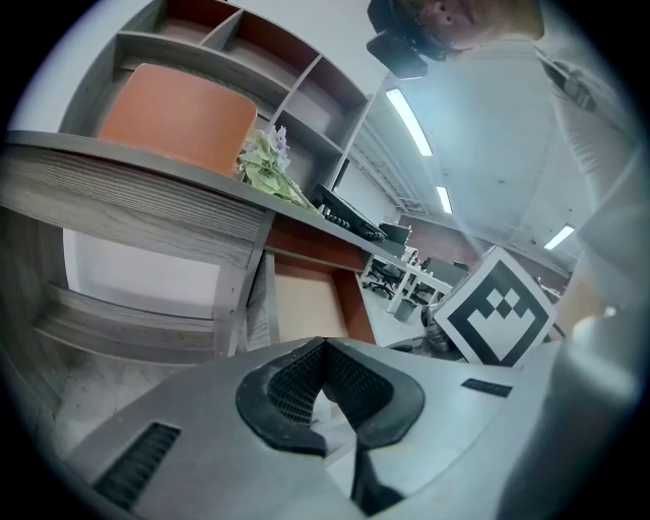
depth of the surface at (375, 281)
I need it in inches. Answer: 143.1 inches
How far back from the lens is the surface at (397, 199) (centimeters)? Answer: 462.4 centimeters
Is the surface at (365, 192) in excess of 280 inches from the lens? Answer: No
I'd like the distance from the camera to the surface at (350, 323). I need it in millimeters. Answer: 295 millimeters
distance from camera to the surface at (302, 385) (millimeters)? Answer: 77 millimeters
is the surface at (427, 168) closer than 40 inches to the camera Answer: No
